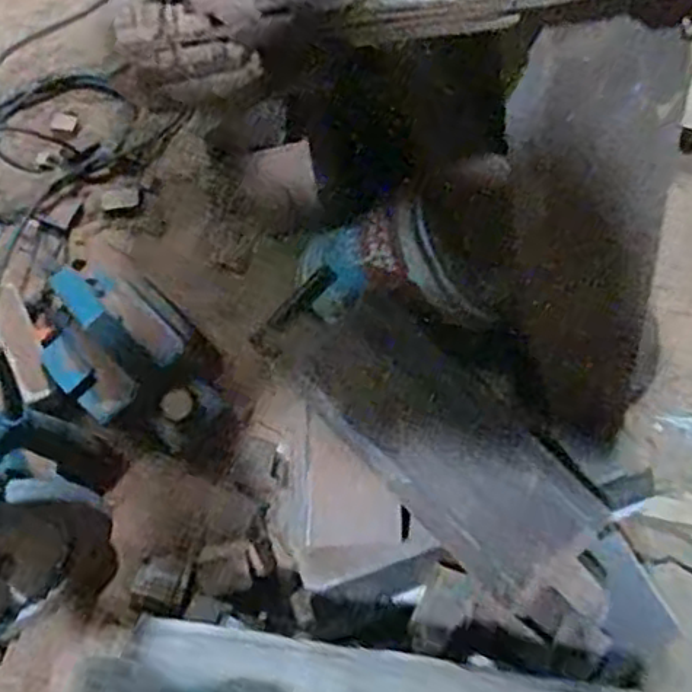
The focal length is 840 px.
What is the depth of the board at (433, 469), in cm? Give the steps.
Edges: (319, 323), (551, 565)
True size ~ 33.5 cm
Size in pixels = sqrt((551 - 319)**2 + (565 - 323)**2) = 335 px
Depth = focal length * true size / size in pixels = 840 * 33.5 / 335 = 84.0 cm
